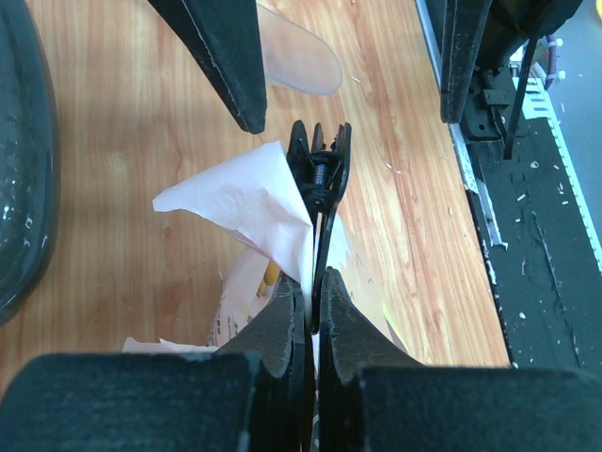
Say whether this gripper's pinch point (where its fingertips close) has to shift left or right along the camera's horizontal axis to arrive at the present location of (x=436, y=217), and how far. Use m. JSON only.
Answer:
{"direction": "right", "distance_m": 0.116}

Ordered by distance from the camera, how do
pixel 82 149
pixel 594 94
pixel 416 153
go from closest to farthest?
pixel 82 149, pixel 416 153, pixel 594 94

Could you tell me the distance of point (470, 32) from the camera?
10.0 cm

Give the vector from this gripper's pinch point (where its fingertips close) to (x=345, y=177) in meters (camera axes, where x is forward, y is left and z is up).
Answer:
(-0.005, -0.011, 0.036)

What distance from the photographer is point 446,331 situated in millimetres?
326

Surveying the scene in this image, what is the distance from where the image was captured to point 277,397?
0.044m

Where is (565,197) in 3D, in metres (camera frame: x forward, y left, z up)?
(0.387, -0.261, 0.028)

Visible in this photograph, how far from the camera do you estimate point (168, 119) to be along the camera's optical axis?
1.090ft

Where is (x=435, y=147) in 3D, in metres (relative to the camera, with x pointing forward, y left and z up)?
(0.380, -0.128, 0.074)

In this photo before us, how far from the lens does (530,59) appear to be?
36.4 centimetres

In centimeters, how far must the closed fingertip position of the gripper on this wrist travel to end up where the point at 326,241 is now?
2.0

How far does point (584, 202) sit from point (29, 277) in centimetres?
46.3

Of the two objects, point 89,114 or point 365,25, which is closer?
point 89,114

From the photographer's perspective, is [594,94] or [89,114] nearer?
[89,114]

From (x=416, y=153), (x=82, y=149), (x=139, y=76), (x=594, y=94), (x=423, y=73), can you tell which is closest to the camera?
(x=82, y=149)

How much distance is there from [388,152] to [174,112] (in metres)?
0.187

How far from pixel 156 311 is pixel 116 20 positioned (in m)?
0.249

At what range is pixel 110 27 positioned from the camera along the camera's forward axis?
1.137 feet

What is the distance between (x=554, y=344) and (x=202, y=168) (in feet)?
1.089

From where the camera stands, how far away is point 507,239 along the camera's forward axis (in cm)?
36.3

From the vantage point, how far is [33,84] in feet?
0.809

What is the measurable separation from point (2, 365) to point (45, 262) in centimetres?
8.9

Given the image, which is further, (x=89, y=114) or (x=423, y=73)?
(x=423, y=73)

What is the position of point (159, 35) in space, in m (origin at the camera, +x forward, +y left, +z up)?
(0.354, 0.122, 0.164)

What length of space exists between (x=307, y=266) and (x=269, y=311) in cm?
2.6

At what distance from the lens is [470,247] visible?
355 mm

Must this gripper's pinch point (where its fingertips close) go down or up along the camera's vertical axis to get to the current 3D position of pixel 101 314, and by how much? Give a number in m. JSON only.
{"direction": "down", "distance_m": 0.041}
